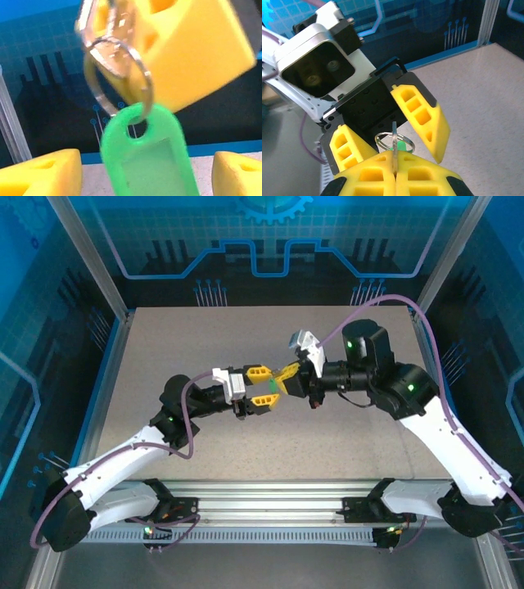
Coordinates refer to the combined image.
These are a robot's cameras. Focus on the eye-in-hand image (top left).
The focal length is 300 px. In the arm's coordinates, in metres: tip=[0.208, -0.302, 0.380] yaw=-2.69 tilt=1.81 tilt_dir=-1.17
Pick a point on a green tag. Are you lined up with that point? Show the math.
Green tag: at (155, 178)
Spot straight below the gripper: (145, 167)
Offset right in the picture ≈ 0.004 m
Offset up in the picture ≈ -0.014 m
Picture right, in the arm's axes = (cos(yaw), sin(yaw)) = (cos(-2.69), sin(-2.69)) = (-0.900, -0.436)
Picture up, in the arm's axes = (-sin(yaw), cos(yaw)) = (0.436, -0.900)
Move = offset right * picture right + offset up * picture up = 0.004 * (-0.900, -0.436) + (-0.014) * (0.436, -0.900) = (-0.010, 0.011) m
Target = tip + move = (0.208, -0.302) + (-0.010, 0.011) = (0.198, -0.291) m
Distance to move = sqrt((-0.010)^2 + 0.011^2) = 0.015 m
Lined up (within 0.02 m)? 0.015 < 0.02, so yes
